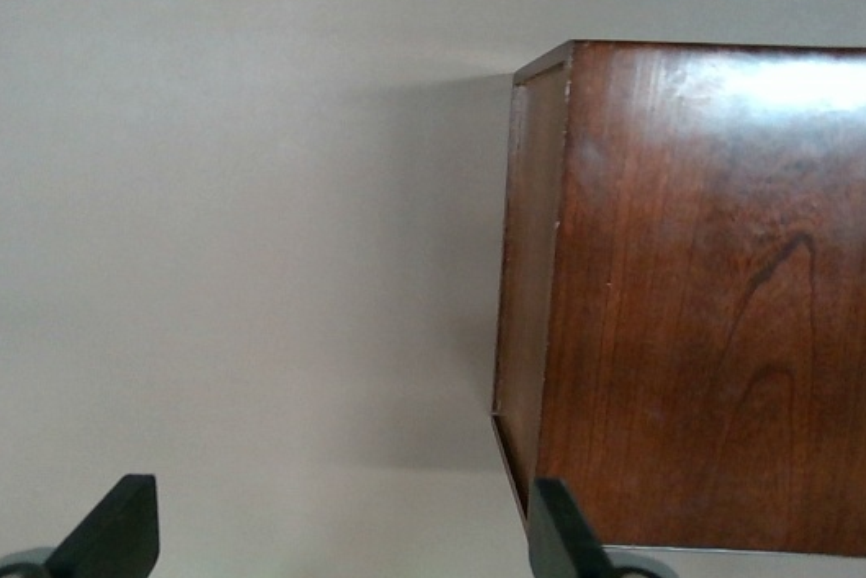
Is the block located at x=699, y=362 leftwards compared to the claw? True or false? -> False.
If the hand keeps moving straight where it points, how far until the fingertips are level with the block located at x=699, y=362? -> 25.7 centimeters.
